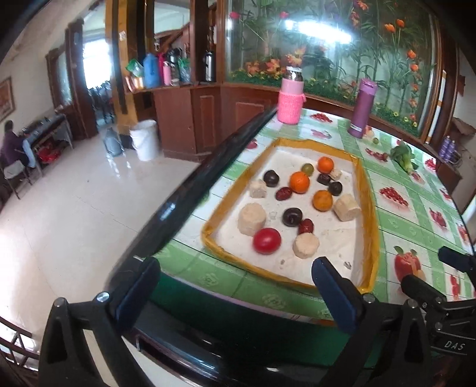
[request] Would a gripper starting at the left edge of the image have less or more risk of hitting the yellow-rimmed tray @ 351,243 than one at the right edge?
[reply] less
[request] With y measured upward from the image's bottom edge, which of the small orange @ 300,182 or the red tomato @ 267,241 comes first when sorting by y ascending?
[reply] the red tomato
